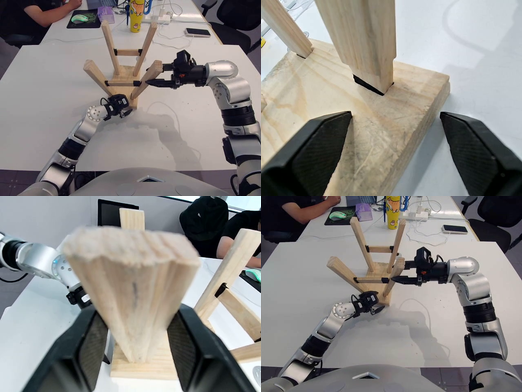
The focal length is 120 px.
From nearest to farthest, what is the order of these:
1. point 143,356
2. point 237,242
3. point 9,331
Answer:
point 143,356, point 237,242, point 9,331

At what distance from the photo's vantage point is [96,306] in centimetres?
6.6

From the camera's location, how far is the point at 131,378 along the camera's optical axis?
0.21 m

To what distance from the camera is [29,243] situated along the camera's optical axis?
0.740 ft

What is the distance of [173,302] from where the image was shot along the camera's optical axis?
64 mm

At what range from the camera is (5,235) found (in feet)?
0.79

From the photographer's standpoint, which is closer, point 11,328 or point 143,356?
point 143,356

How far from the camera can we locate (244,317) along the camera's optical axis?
0.18m

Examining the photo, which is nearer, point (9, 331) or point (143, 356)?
point (143, 356)

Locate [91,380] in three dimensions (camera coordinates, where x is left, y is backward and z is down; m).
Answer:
(0.022, -0.066, 0.042)

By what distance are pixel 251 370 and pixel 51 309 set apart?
45.7 cm

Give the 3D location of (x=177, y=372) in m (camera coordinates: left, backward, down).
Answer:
(-0.027, -0.073, 0.042)

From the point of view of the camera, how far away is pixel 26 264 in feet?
0.72

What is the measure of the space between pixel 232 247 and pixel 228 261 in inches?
0.84

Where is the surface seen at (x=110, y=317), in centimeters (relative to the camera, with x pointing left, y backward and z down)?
(1.3, -7.0, 1.0)

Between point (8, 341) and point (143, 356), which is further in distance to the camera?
point (8, 341)

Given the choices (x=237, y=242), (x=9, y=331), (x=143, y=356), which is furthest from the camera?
(x=9, y=331)

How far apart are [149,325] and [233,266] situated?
0.693ft

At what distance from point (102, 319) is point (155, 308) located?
0.03 m

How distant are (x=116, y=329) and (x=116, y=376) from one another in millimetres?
169

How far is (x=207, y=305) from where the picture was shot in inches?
9.75

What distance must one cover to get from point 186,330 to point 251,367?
319 mm

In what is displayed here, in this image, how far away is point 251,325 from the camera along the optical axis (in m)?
0.17
